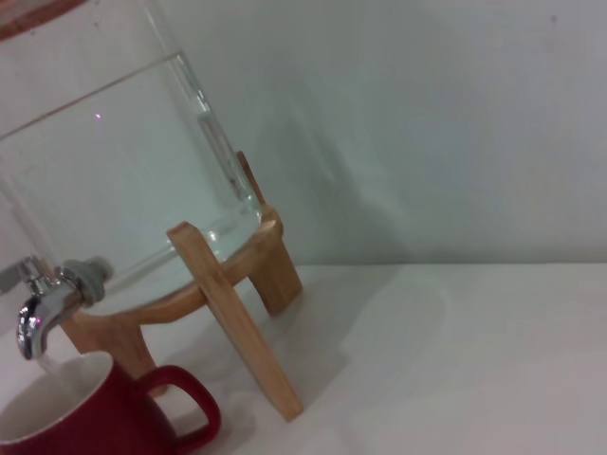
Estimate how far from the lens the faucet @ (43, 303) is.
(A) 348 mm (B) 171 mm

(A) 348 mm

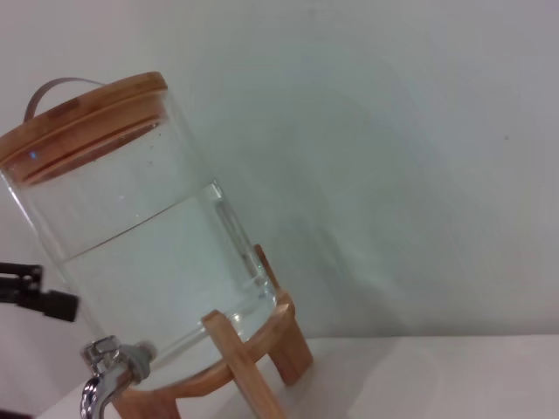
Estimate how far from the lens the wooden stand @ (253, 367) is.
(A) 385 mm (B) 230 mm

(A) 385 mm

